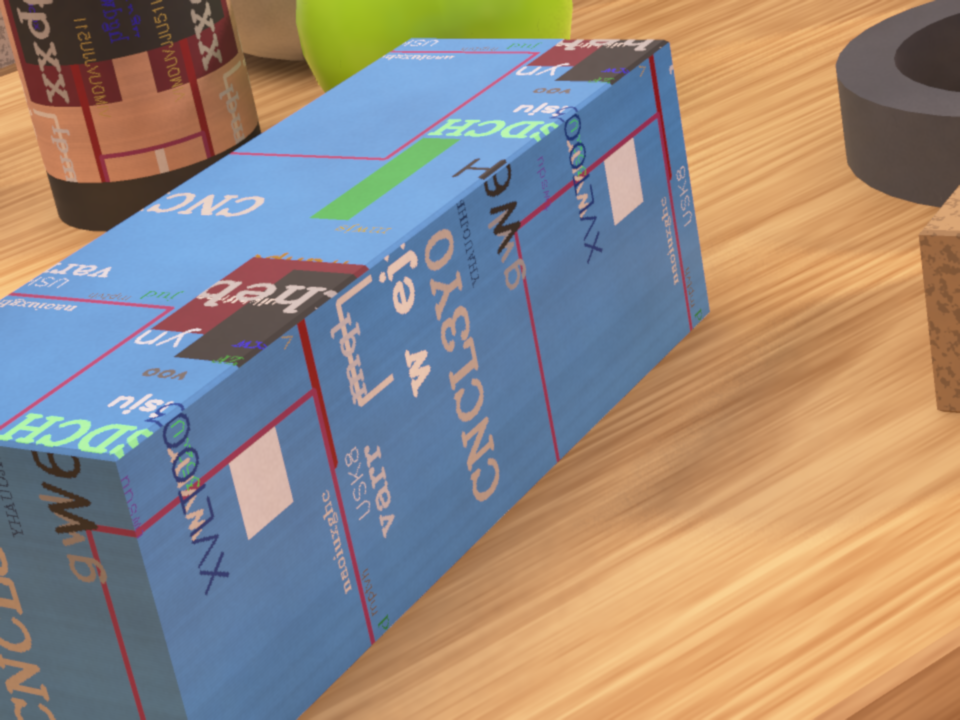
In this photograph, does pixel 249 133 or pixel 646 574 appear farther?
pixel 249 133

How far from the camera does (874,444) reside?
442 millimetres

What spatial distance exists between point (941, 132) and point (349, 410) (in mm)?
201

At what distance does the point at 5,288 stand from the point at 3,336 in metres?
0.217

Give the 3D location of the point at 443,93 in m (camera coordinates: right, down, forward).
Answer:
(-0.008, -0.057, 0.477)

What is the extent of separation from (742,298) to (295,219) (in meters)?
0.133

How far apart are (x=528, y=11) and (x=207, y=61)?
9.0cm

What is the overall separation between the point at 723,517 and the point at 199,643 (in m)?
0.112

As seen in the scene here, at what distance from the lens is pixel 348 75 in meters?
0.623

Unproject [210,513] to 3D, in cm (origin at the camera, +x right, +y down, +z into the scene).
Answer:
(-4.4, 2.5, 36.4)

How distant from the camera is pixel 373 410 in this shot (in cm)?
40.1

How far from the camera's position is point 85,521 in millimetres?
354

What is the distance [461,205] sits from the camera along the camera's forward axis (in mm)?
420

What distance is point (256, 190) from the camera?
0.443 metres

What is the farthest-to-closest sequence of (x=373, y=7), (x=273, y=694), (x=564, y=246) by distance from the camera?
(x=373, y=7), (x=564, y=246), (x=273, y=694)

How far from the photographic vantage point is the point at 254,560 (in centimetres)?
37.5

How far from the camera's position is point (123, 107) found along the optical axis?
0.616 meters

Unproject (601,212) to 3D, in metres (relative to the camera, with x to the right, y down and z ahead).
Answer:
(0.025, -0.030, 0.465)

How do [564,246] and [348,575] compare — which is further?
[564,246]

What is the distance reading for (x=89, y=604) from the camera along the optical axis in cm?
36.3

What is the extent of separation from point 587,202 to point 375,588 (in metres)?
0.100

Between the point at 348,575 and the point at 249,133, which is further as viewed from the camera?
the point at 249,133

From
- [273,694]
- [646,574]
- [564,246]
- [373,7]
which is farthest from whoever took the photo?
[373,7]
